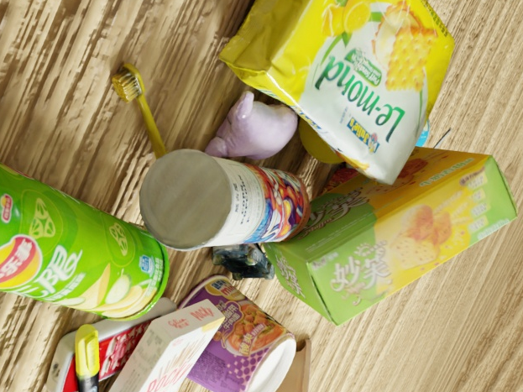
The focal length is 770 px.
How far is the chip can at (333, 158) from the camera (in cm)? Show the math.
Edge pixels: (298, 135), (428, 137)
True span parallel to the image plane: about 14.2 cm
Span in pixels = sqrt((428 - 298)^2 + (137 - 135)^2) = 130 px
Distance from the camera = focal length * true span / span in pixels = 770 * 14.2 / 130 = 84.1 cm
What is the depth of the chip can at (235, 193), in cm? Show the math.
Edge pixels: (139, 206), (306, 190)
True span parallel to the image plane: about 13.9 cm
Span in pixels = sqrt((306 - 139)^2 + (206 - 190)^2) = 168 px
Distance from the camera = focal length * true span / span in pixels = 770 * 13.9 / 168 = 63.7 cm
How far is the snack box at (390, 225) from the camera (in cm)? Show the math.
Edge pixels: (283, 287), (496, 161)
True span parallel to the image plane: about 24.4 cm
Span in pixels = sqrt((496 - 283)^2 + (287 - 161)^2) = 247 px
Distance from the camera = focal length * true span / span in pixels = 770 * 24.4 / 247 = 76.1 cm
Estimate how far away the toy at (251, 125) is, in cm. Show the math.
Edge pixels: (251, 91), (210, 155)
True span parallel to the image plane: about 6.6 cm
Span in pixels = sqrt((251 - 210)^2 + (155 - 91)^2) = 76 px
Distance from the camera = focal length * true span / span in pixels = 770 * 6.6 / 76 = 66.9 cm
